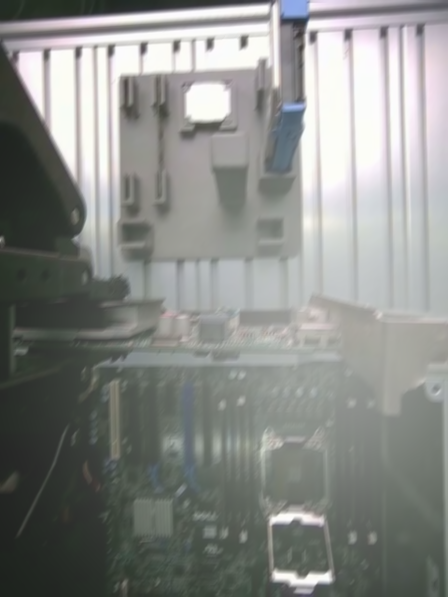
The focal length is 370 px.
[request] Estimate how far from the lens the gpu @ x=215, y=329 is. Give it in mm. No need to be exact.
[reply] 142
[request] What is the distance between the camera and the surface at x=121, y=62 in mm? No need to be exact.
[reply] 439
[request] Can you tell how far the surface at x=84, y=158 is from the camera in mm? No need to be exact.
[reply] 439
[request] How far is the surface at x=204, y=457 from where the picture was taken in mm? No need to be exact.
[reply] 408
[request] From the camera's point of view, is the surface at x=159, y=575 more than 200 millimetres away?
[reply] yes
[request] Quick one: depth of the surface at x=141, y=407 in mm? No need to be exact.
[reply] 414
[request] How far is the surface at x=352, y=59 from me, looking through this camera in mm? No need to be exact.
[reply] 422
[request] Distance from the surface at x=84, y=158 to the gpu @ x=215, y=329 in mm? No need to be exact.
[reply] 383
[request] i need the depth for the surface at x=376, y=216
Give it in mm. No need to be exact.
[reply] 415
